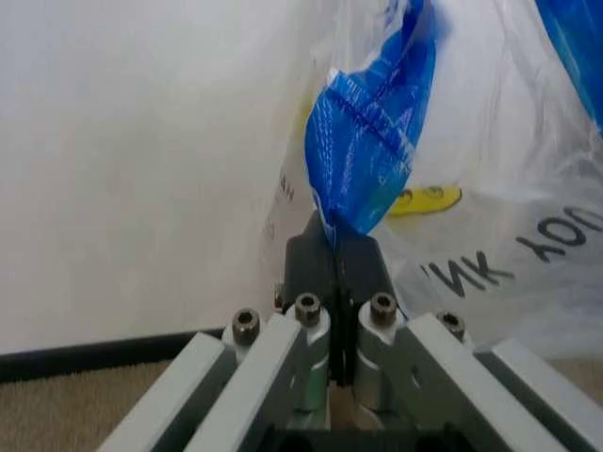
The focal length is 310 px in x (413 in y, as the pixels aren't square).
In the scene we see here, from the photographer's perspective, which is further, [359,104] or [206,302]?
[206,302]

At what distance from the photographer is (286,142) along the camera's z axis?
1.560 feet

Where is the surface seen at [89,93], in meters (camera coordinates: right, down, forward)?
(-0.268, -0.129, 0.384)

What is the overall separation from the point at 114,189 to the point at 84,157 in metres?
0.05

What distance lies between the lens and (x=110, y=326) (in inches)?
21.35

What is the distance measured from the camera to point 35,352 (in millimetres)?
525

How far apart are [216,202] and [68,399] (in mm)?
376

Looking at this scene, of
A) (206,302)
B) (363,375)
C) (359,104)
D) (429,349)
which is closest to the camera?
(429,349)

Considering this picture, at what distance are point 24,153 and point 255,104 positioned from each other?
12.04 inches

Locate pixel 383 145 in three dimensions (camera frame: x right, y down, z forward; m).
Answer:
(0.036, -0.027, 0.131)

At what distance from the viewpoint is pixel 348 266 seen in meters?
0.11

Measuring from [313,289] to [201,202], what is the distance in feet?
1.38

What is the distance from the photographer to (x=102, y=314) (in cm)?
52.8

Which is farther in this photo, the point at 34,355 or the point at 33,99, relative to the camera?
the point at 34,355

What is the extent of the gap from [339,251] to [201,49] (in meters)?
0.36

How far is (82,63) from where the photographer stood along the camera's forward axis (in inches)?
14.52

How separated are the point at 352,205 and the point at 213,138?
0.36 metres

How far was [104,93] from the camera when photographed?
0.39 m

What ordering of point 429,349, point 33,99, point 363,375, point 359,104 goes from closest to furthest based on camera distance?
point 429,349, point 363,375, point 359,104, point 33,99

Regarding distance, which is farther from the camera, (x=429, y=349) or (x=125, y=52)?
(x=125, y=52)

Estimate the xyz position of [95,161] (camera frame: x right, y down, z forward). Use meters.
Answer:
(-0.284, -0.070, 0.421)

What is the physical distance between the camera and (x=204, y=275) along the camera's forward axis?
21.53 inches

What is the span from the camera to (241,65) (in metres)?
0.41
